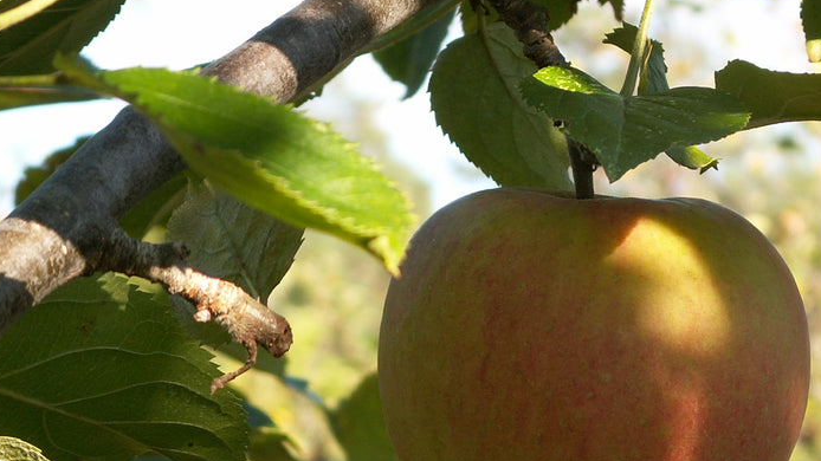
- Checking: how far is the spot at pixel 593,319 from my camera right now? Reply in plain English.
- From the lens, the spot at pixel 593,319 is about 33.0 cm away.
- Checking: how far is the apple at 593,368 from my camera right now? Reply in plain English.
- From the lens, the apple at 593,368 is about 32.9 cm away.
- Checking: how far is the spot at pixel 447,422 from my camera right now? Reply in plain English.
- From the lens, the spot at pixel 447,422 is about 33.8 cm away.
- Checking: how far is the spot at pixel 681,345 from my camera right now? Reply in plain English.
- From the lens, the spot at pixel 681,345 is about 33.3 cm away.
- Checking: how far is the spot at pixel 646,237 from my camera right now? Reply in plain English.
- From the lens, the spot at pixel 646,237 is about 33.7 cm away.
